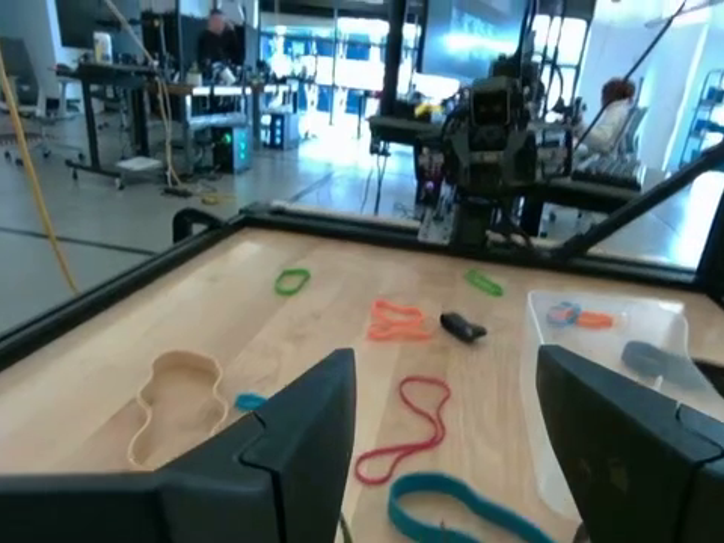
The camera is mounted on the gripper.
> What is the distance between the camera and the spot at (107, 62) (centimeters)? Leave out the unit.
372.6
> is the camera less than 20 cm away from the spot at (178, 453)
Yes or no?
No
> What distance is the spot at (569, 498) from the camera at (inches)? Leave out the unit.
12.3
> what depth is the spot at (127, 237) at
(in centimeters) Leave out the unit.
297.1
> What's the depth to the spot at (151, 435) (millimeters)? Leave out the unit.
349
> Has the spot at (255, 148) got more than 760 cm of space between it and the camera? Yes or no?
No
